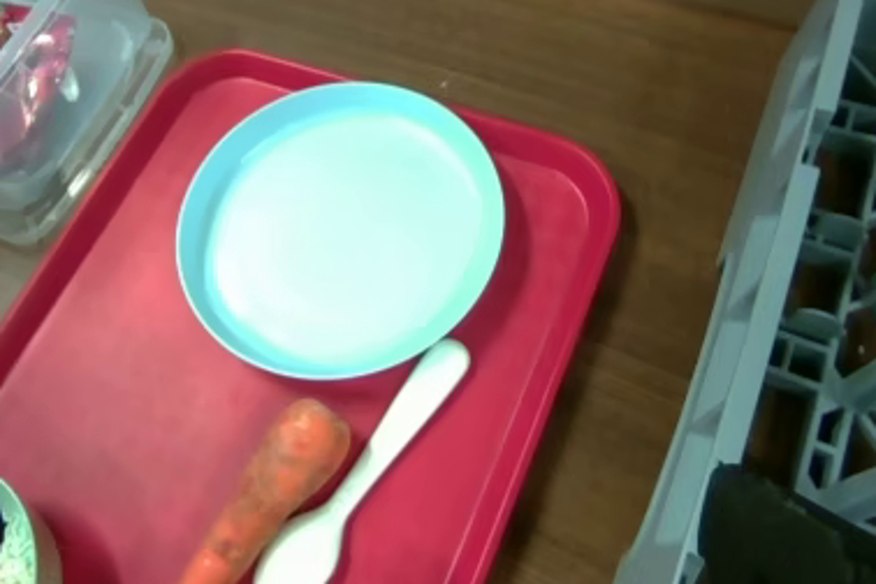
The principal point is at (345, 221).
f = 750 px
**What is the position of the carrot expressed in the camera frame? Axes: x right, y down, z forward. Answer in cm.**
(-1.9, 10.3, 34.3)

